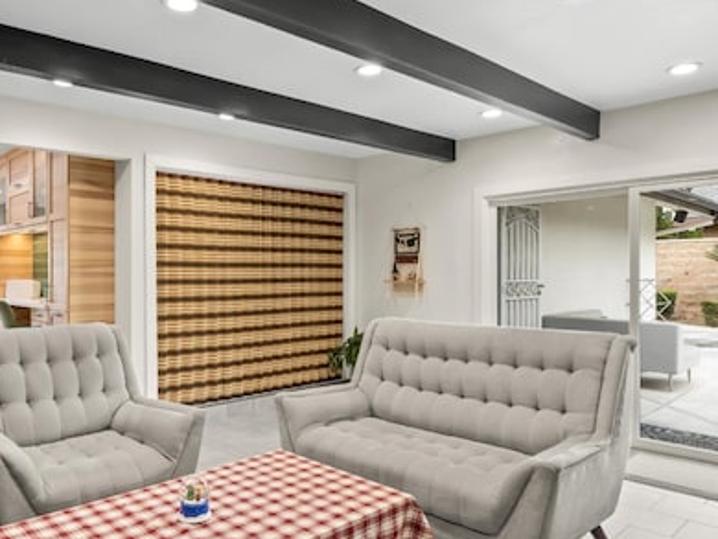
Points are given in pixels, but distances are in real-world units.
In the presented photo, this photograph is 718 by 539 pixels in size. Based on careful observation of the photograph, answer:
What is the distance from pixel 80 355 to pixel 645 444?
3952mm

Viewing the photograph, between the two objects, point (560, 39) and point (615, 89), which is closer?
point (560, 39)

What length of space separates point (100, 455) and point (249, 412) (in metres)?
2.78

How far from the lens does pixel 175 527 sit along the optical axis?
185 centimetres

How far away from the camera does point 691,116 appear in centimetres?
432

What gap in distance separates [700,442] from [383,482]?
3.17 meters

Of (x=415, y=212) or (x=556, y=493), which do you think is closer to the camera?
(x=556, y=493)

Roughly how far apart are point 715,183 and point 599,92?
993 mm

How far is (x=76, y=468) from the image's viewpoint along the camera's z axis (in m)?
2.41

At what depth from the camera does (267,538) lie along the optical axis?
1799 mm

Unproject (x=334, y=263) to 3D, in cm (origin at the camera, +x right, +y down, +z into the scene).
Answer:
(-29, -6, 629)

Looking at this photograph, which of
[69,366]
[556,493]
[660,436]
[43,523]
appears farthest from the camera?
[660,436]

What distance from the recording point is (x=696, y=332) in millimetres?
5697

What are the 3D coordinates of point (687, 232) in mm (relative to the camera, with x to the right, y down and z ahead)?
(2497, -282, 4988)

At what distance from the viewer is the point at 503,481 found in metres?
2.33

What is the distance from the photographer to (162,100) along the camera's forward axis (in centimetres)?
337

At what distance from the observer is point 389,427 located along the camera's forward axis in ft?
10.7

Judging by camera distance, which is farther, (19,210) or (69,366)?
(19,210)

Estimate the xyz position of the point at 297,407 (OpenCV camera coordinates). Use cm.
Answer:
(-34, 75, 316)

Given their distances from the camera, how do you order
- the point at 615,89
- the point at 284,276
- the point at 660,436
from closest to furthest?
the point at 615,89 < the point at 660,436 < the point at 284,276

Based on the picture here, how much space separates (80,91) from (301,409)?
2506 millimetres

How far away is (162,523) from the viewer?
6.13 ft

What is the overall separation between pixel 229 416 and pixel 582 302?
437 cm
